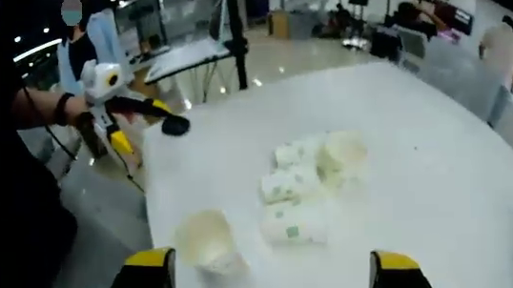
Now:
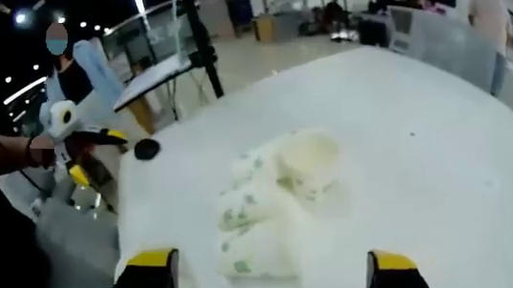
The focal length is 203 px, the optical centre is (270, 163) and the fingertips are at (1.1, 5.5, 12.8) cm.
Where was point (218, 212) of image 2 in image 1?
[267, 187]
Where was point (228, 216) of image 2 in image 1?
[277, 190]
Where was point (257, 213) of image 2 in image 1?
[303, 191]
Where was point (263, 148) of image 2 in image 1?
[304, 140]
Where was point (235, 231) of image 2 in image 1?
[283, 203]
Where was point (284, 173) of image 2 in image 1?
[323, 163]
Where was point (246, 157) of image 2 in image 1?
[290, 145]
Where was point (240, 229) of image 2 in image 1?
[290, 202]
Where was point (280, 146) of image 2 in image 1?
[321, 140]
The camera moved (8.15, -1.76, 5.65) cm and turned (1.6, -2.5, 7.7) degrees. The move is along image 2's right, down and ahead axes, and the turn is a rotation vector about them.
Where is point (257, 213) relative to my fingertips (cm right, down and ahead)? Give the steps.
Match in image 1: (303, 191)
Lens distortion: small
Corrected for the turn = (303, 191) rotated by (-1.6, 2.5, -7.7) degrees = (316, 192)
Disparity in x = 316 - 257 = 59 px
Pixels from centre = 316 - 270 = 46 px
Depth = (focal length * move right - pixels from centre * move ahead) / disparity = (203 * 8.15 - 46 * 5.65) / 59 = (1654.45 - 259.9) / 59 = 1394.55 / 59 = 23.6 cm
Right of the camera ~ -1.5 cm
Down from the camera ~ 6.0 cm
From the fingertips = (right, down, depth) - fingertips = (-1.5, 6.0, 23.6) - (1.1, 5.5, 12.8) = (-2.6, 0.5, 10.8) cm
Between the fingers? no
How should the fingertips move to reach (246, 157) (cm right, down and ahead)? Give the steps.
Match in image 1: (290, 145)
Lens distortion: small
Corrected for the turn = (290, 145) rotated by (-1.6, 2.5, -7.7) degrees = (297, 147)
Disparity in x = 297 - 246 = 51 px
Pixels from centre = 297 - 270 = 27 px
Depth = (focal length * move right - pixels from centre * move ahead) / disparity = (203 * 8.15 - 27 * 5.65) / 51 = (1654.45 - 152.55) / 51 = 1501.9 / 51 = 29.4 cm
Right of the camera = (x - centre x) * depth / focal length = (246 - 270) * 29.4 / 203 = -3.5 cm
Down from the camera = (y - centre y) * depth / focal length = (157 - 163) * 29.4 / 203 = -0.9 cm
From the fingertips = (right, down, depth) - fingertips = (-3.5, -0.9, 29.4) - (1.1, 5.5, 12.8) = (-4.6, -6.4, 16.6) cm
Between the fingers? no
